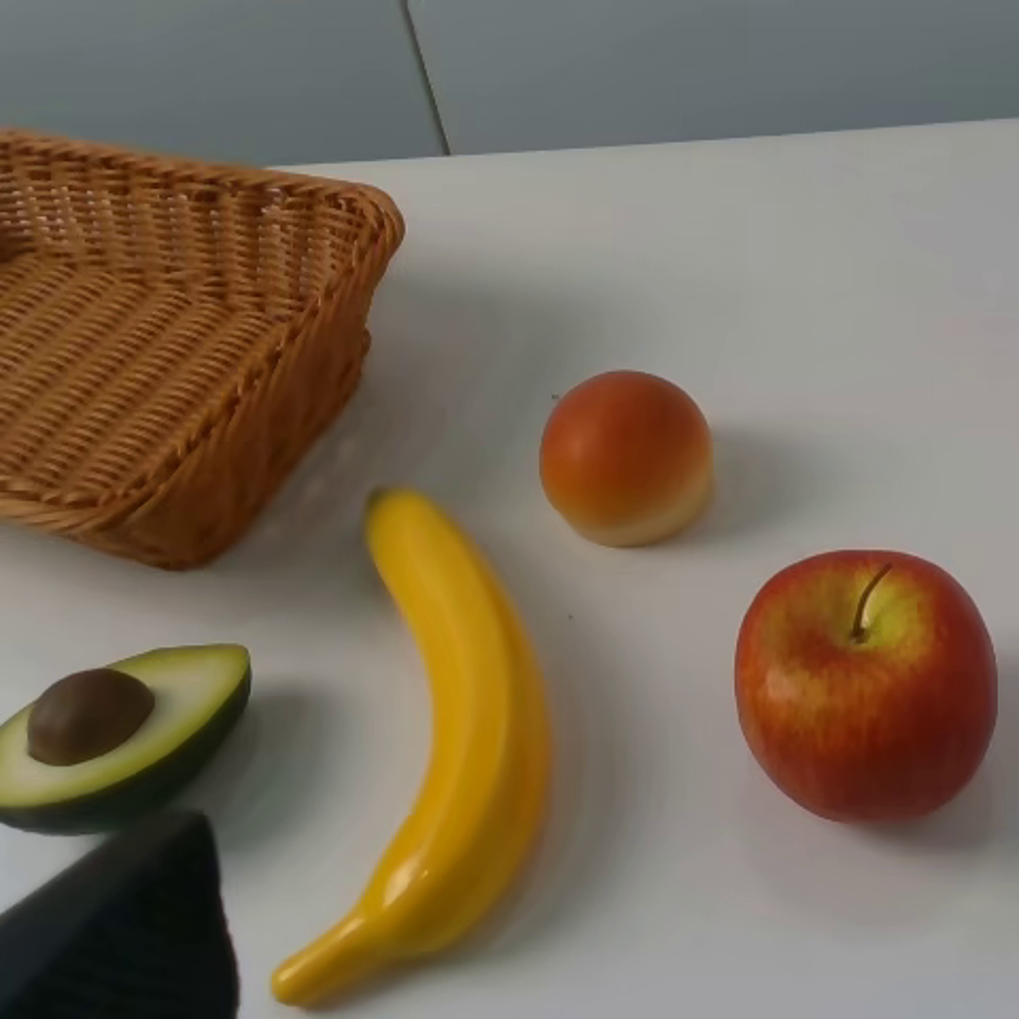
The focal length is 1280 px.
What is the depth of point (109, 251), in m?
0.611
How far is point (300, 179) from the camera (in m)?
0.554
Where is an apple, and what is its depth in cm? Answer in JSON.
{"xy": [867, 686], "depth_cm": 35.0}
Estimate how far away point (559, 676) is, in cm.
44.9
